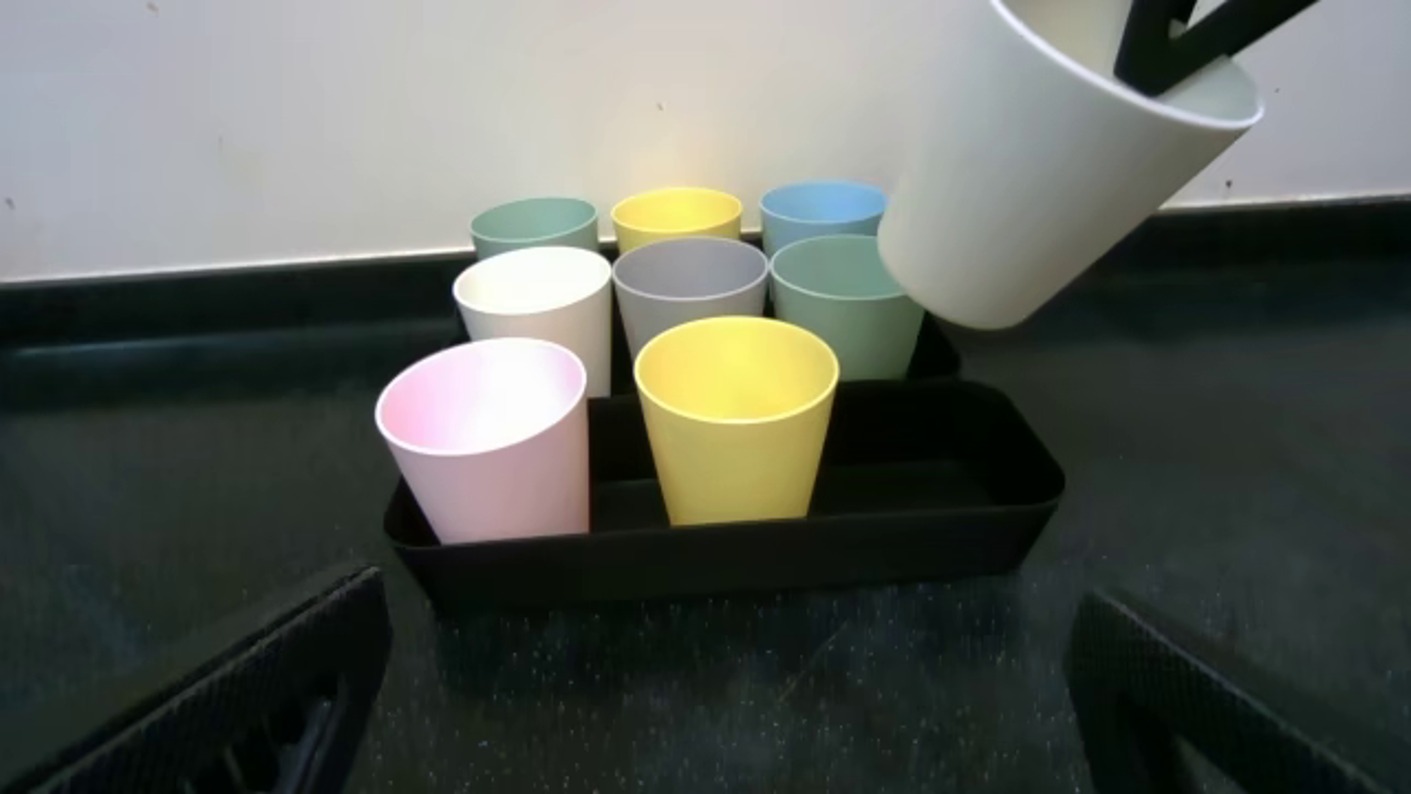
When adding a border on one side to centre the black tray at 938,492, which side gets the border, left or right?

right

To find the black tray at 938,492 in a copy of this photo rotated 180 degrees, should you look on the left or right?

left

Starting at the camera, which would the arm touch after the longer straight move, the white cup at 1050,157 or the back green cup at 860,301?

the back green cup

A curtain is raised over the photo from its bottom edge. Which of the pink cup at 481,409 or the grey cup at 688,279 gets covered first?

the pink cup

